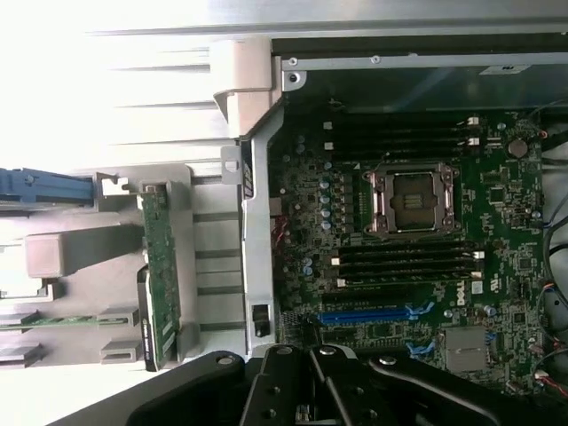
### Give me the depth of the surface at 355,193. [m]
0.360 m

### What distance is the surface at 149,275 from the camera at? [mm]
291 mm

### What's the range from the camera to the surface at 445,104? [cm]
33.7 cm

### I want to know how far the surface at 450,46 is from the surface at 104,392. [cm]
44.9 cm

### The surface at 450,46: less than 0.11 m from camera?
no

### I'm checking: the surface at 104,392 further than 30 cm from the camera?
yes

